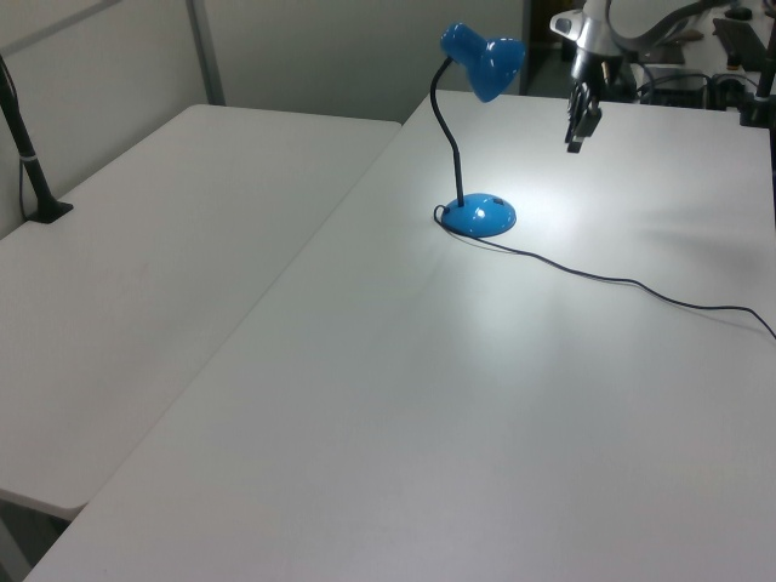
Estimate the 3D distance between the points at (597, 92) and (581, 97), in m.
0.032
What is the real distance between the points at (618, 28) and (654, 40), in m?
0.049
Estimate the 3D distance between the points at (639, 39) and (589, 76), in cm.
17.5
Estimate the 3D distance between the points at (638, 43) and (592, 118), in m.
0.191
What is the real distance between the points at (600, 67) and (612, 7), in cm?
16.7
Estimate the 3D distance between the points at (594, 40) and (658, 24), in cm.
16.4
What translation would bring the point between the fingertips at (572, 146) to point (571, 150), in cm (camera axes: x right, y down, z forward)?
-0.7, 1.2, -2.0
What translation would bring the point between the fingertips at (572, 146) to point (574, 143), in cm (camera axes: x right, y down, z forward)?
-0.6, 0.2, -3.3
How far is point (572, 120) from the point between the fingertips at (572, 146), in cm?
4.3
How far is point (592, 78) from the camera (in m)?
1.169
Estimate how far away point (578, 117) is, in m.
1.224
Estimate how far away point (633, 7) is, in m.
0.974
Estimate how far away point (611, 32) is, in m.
1.014
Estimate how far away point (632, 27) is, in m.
0.986
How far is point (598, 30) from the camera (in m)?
1.116
